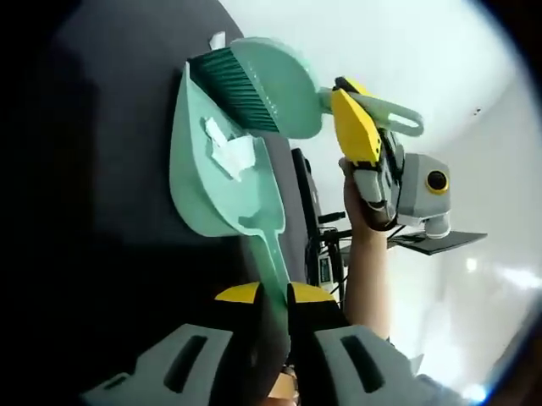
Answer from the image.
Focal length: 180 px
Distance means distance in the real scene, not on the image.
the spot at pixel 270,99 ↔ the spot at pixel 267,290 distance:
14.1 cm
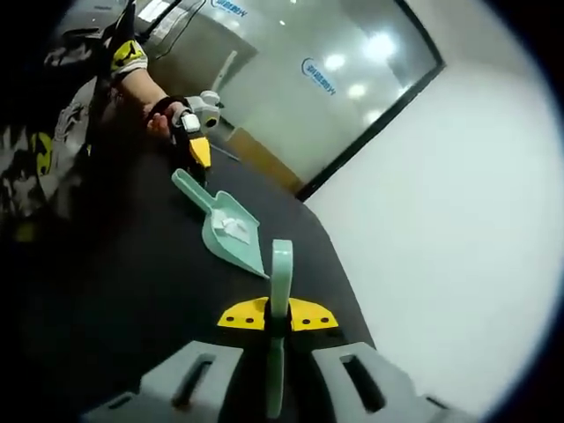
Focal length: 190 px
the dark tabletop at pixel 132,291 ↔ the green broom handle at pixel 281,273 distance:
14.7 cm
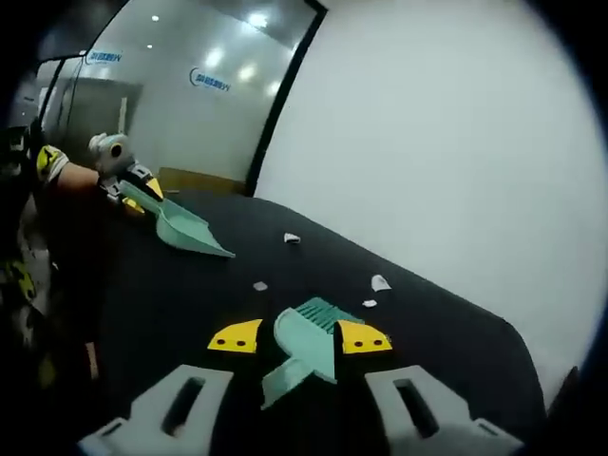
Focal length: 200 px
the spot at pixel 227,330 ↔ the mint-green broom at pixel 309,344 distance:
11.3 cm
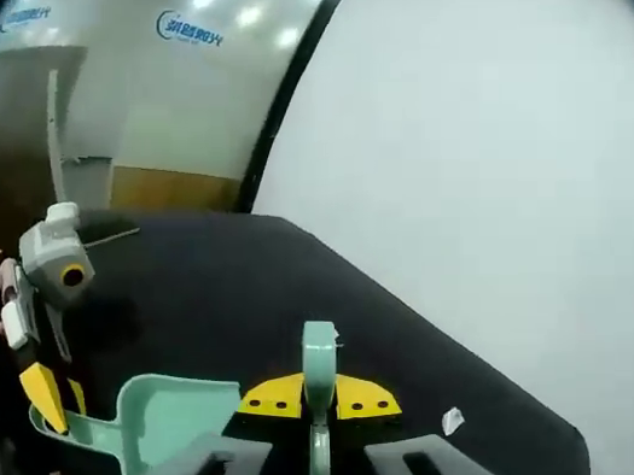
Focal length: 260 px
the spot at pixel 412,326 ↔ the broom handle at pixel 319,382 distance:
48.0 cm
